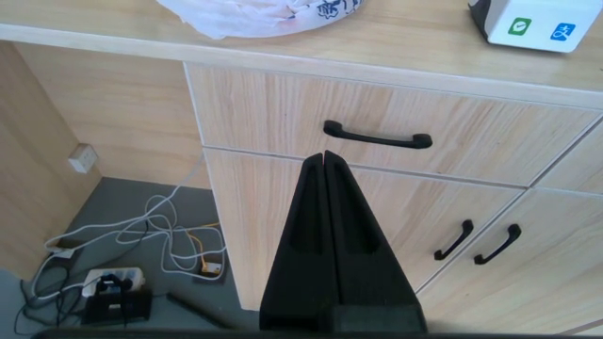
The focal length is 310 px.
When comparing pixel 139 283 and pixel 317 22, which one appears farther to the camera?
pixel 139 283

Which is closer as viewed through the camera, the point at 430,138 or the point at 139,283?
the point at 430,138

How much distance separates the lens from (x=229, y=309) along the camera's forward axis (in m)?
1.053

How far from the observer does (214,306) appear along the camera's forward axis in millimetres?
1055

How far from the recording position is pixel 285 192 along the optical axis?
1.532 ft

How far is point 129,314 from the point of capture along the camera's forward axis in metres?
0.993

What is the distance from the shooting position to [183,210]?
1267 mm

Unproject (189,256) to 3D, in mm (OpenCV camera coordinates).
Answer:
(-420, 301, 1152)

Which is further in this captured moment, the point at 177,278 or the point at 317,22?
the point at 177,278

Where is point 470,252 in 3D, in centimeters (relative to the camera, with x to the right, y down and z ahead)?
(29.8, 13.8, 55.5)

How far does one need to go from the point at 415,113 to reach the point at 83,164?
1.274 m

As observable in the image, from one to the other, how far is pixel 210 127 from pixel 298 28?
15.5 centimetres

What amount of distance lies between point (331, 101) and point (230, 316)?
0.939 metres

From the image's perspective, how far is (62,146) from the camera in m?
1.115

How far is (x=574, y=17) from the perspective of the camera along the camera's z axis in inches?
12.32

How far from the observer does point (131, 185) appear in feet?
4.339

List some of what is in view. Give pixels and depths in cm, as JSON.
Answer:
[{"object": "drawers", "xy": [283, 104], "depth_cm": 33.9}]

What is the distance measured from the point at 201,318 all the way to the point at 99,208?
24.76 inches
